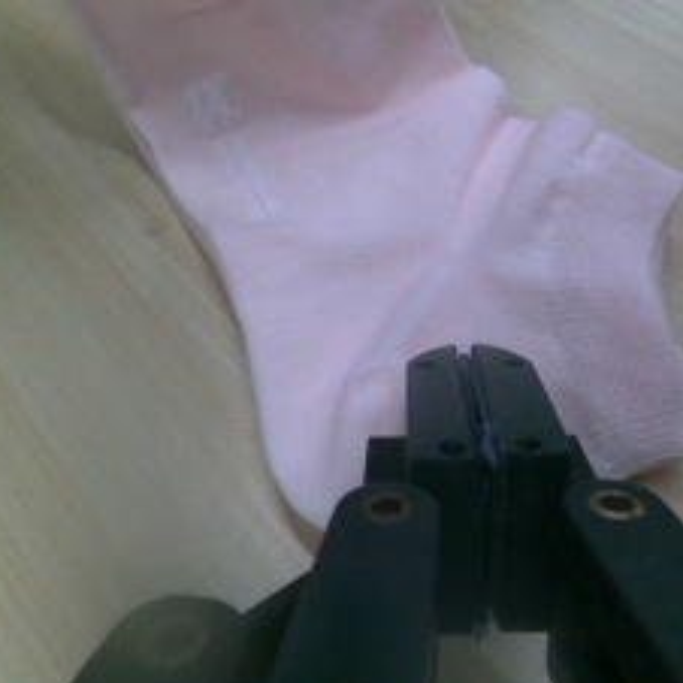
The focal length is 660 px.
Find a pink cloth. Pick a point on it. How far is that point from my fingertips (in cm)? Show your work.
Where the fingertips would meet: at (458, 400), depth ≈ 11.2 cm
Pink cloth: at (418, 222), depth ≈ 13.2 cm
Forward = object depth − fingertip depth = 13.2 − 11.2 = 2.0 cm
Right of the fingertips ≈ -0.6 cm
Down from the fingertips ≈ -3.5 cm
Distance = √(forward² + right² + down²) = √(2.0² + (-0.6)² + (-3.5)²) = 4.1 cm
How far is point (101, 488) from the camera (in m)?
0.12
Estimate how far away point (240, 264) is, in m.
0.13
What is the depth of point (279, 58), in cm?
15.4
